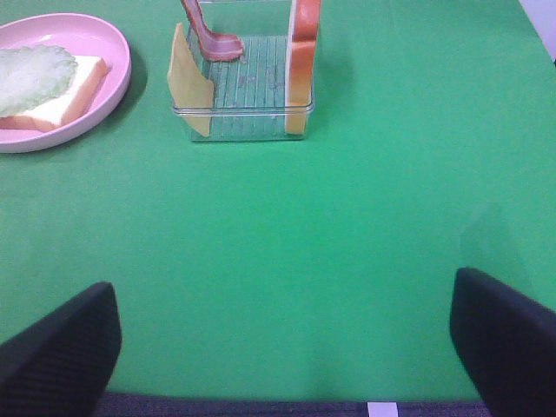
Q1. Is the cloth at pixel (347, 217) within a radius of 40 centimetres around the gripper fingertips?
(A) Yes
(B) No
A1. (A) Yes

